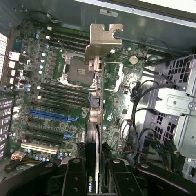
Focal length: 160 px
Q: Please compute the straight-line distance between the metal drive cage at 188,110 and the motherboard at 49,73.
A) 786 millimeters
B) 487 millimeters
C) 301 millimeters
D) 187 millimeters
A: C)
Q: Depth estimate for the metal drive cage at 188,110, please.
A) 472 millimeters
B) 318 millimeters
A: B)
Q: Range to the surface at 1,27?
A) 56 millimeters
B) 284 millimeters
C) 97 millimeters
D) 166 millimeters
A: B)
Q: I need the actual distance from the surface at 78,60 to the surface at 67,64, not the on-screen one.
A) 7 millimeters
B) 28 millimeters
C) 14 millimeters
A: B)
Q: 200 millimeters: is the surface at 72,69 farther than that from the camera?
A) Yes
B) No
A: A)
